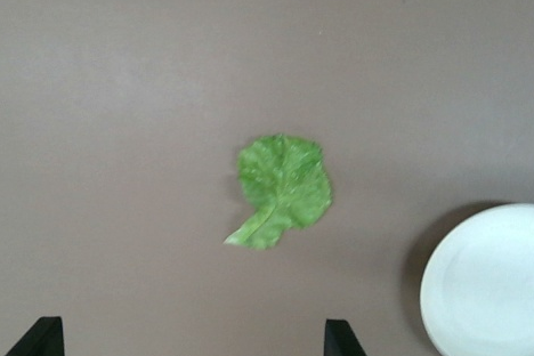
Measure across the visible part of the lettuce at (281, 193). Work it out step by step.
Physical size ≈ 14.2 cm
Endpoints: (275, 244), (290, 136)
Apparent size = √((290 − 275)² + (244 − 136)²) = 109 px
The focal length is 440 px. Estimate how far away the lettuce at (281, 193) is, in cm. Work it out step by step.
Depth = focal length × physical size ÷ apparent size = 440 × 14.2 ÷ 109 = 57.3 cm
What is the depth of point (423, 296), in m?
0.550
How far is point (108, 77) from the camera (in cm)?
58.5
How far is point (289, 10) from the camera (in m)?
0.555
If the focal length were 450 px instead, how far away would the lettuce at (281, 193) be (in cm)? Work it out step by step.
Depth = focal length × physical size ÷ apparent size = 450 × 14.2 ÷ 109 = 58.6 cm
